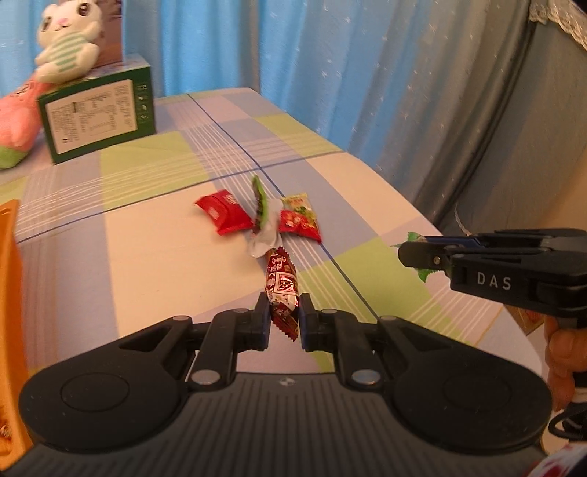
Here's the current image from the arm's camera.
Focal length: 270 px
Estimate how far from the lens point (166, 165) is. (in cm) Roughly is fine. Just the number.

36

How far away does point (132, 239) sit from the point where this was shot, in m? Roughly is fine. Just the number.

0.26

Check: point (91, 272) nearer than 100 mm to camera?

No

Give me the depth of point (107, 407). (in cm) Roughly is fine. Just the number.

4

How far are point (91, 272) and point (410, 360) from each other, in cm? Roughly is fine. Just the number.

28

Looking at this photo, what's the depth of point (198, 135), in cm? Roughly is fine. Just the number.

43

